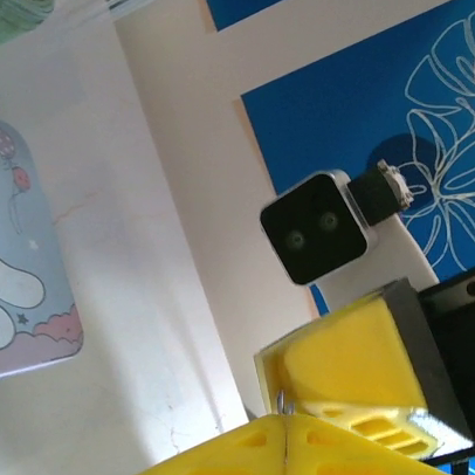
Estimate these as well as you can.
In this image, how far are the gripper's fingertips from the key @ x=283, y=403? Give it in cm. Roughly is fine. Say it as you would aloud. Two centimetres
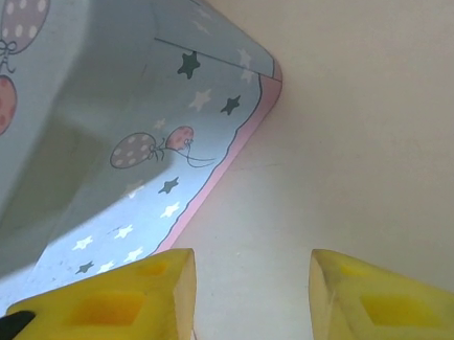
In this image, how far are the gripper's fingertips from the pale blue tin @ x=51, y=103? Give it in cm. Roughly is fine. Say it as you would aloud. Six centimetres
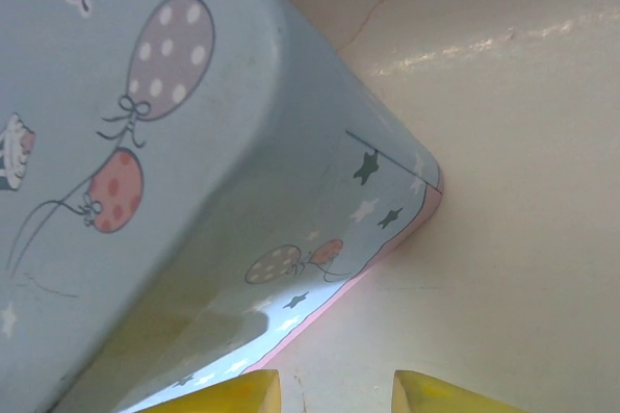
In this image, how far are the gripper's fingertips from the tin @ x=155, y=203? Give it in cm. Roughly is fine. Say it as you would aloud. Six centimetres
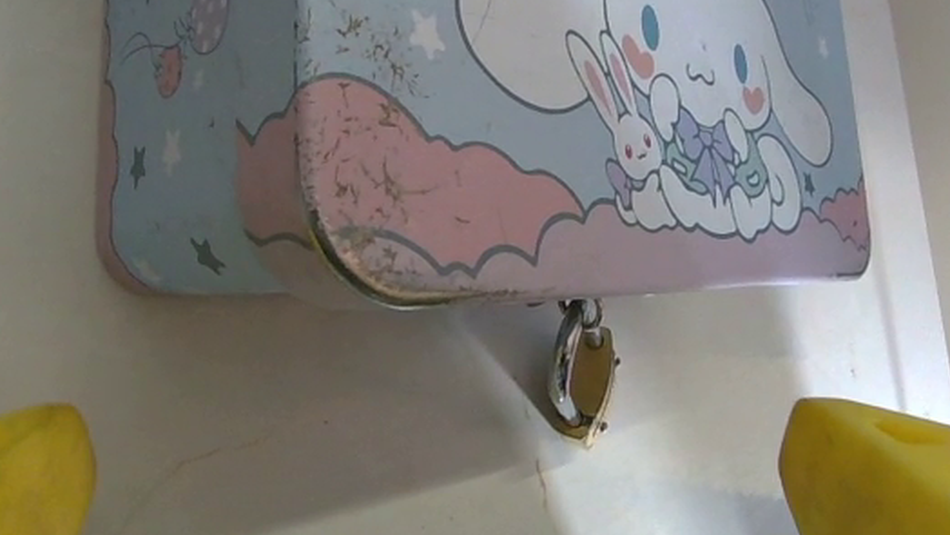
In this image, how far are the gripper's fingertips from the brass padlock? Give it in cm. Roughly is fine. Say it as you would aloud. Ten centimetres
